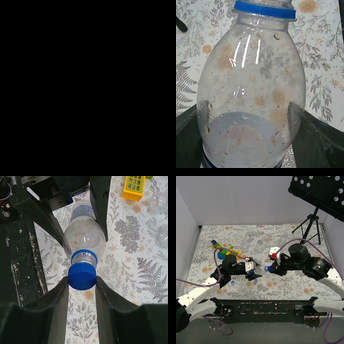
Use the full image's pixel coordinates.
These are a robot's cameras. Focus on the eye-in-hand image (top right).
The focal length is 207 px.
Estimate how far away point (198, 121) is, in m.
0.114
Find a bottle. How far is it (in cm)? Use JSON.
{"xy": [249, 85], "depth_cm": 9.2}
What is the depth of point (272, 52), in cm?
9.6
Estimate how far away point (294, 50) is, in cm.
10.6
